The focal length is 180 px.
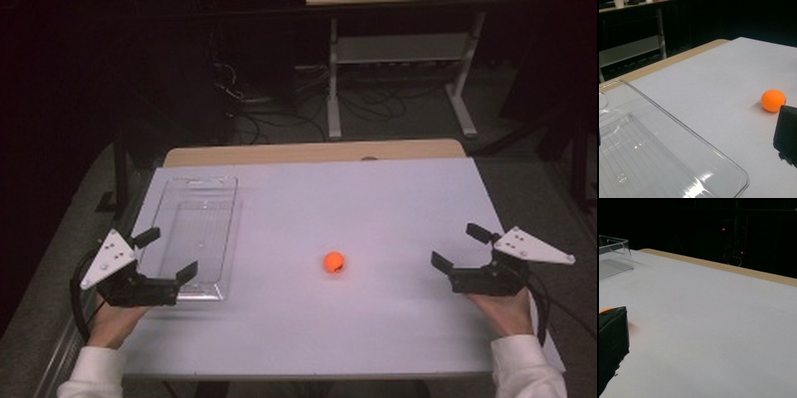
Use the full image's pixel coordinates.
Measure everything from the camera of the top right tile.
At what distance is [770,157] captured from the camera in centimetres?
27.5

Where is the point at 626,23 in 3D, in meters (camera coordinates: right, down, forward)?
(-0.739, -0.786, 1.765)

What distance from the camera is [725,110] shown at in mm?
366

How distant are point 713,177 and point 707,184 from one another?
13 mm

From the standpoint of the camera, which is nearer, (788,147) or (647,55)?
(788,147)

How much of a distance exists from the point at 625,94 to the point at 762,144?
0.814 ft

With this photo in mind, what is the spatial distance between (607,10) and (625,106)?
1.011 metres

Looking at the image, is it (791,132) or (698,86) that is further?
(698,86)

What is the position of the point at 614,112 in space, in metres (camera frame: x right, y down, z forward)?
(-0.171, 0.028, 0.348)

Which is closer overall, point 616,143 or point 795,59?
point 616,143

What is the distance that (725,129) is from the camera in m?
0.322

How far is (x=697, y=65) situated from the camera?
0.545 metres

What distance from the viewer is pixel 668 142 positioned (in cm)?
29.1

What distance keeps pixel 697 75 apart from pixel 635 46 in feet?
5.148

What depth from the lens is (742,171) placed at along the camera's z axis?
16.5 cm

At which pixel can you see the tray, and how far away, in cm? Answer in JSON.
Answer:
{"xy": [661, 136], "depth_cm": 30.0}

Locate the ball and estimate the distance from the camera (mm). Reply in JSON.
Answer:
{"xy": [773, 100], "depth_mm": 335}

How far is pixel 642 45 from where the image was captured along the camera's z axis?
1877 millimetres

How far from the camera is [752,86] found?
0.442 meters
